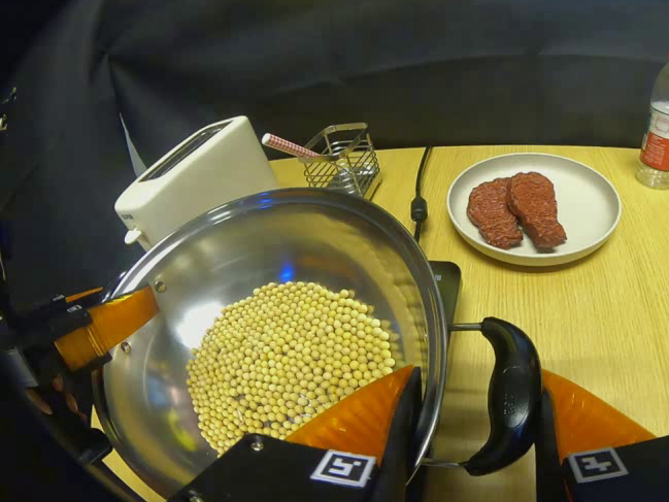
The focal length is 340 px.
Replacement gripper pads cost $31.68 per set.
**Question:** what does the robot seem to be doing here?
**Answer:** It seems to be handling a metal pan full of small round yellow beans.

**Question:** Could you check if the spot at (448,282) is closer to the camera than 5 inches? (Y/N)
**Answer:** N.

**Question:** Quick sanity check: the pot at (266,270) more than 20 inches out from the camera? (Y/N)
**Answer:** N.

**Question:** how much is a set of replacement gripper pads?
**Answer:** A set of replacement gripper pads costs $31.68.

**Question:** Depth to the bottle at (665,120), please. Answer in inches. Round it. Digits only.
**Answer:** 8

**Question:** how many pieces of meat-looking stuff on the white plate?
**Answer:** Two pieces

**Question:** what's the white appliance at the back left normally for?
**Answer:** Toasting bread

